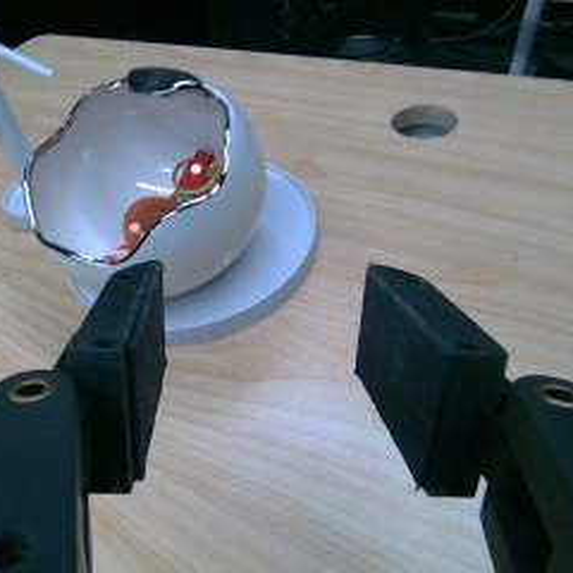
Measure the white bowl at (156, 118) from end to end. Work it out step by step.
Physical size ≈ 12.2 cm
Edge pixels: (72, 278), (226, 99)
Size in the image = √((226 − 72)² + (278 − 99)²) = 236 px
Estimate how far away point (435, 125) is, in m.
0.427
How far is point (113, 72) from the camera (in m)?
0.576
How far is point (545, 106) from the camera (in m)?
0.393
